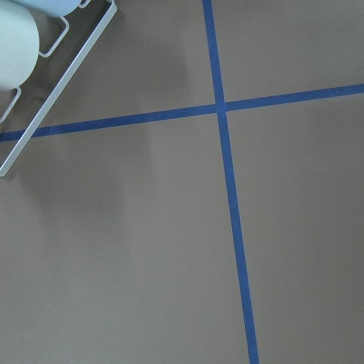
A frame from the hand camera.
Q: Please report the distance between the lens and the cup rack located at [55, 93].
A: 15.8 inches
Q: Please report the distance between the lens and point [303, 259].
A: 14.6 inches
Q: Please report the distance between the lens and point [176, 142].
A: 15.3 inches
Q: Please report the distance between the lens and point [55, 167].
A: 15.7 inches
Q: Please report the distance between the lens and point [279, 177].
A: 14.8 inches
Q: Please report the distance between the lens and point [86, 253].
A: 15.5 inches
